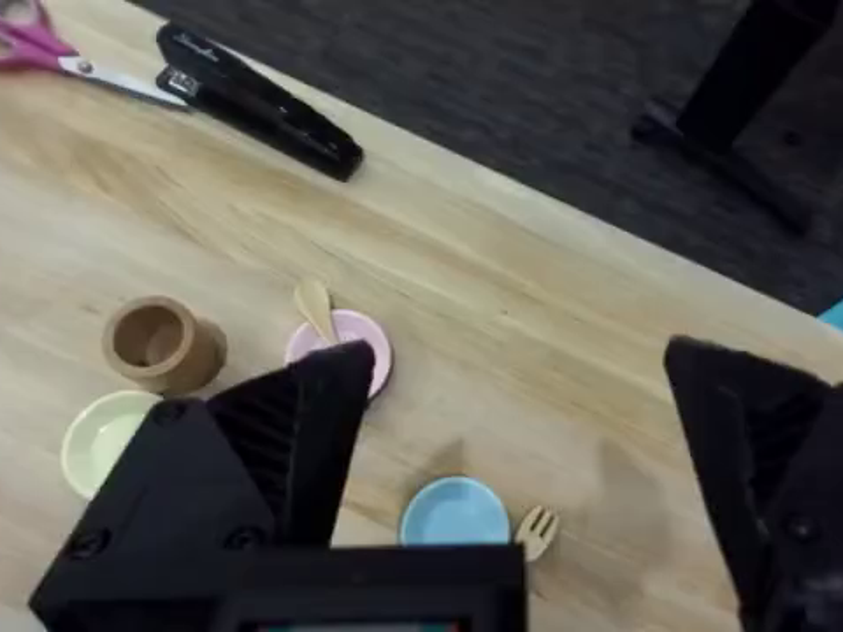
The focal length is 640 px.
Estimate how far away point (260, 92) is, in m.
0.522
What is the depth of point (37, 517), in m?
0.441
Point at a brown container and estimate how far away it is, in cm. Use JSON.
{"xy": [162, 344], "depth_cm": 46.0}
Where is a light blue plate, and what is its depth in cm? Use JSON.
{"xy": [455, 515], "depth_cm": 47.7}
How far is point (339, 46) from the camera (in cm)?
165.4
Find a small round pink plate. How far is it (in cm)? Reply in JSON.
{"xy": [353, 318], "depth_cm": 51.2}
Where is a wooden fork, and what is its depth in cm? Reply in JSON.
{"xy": [536, 518], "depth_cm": 48.8}
